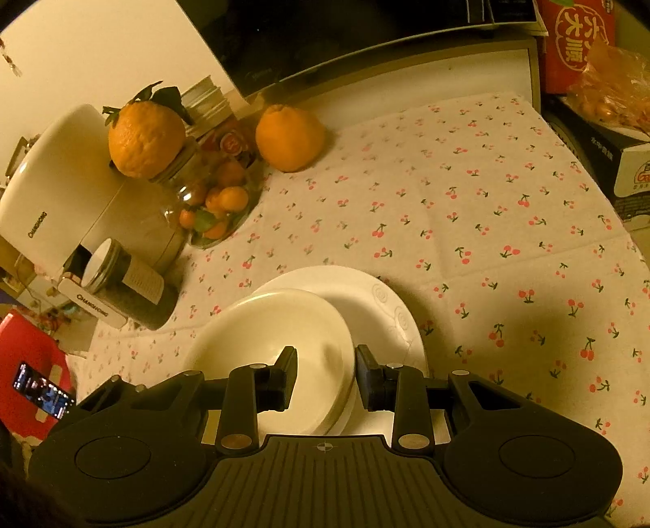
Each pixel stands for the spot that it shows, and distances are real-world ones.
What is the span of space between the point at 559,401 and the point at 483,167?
24.7 cm

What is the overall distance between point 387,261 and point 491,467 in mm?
234

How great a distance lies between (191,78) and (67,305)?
133.0 cm

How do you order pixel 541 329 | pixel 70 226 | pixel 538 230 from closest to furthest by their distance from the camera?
pixel 541 329 < pixel 538 230 < pixel 70 226

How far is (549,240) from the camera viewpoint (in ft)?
0.694

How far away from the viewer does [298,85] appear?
0.403 meters

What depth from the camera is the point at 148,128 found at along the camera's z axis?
0.259 m

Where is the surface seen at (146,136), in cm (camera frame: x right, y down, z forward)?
(-19.6, -15.7, 26.0)

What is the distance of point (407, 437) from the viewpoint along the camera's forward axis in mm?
60

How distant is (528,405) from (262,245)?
0.326m

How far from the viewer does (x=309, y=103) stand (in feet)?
1.378

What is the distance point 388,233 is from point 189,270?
0.272 metres

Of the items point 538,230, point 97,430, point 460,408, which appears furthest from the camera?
point 538,230

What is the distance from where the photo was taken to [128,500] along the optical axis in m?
0.034

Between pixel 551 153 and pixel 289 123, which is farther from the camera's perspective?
pixel 289 123

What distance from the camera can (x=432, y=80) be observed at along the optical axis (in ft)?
1.219

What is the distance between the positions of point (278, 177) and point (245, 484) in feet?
1.385

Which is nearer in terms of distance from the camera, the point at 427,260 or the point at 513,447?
the point at 513,447

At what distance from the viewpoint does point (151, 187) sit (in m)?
0.378

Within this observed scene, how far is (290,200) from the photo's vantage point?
1.241 feet

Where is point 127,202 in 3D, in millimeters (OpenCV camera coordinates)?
(-272, -107, 341)

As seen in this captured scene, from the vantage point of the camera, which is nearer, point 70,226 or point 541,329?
point 541,329

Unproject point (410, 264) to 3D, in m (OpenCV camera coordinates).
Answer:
(0.074, -0.015, 0.260)
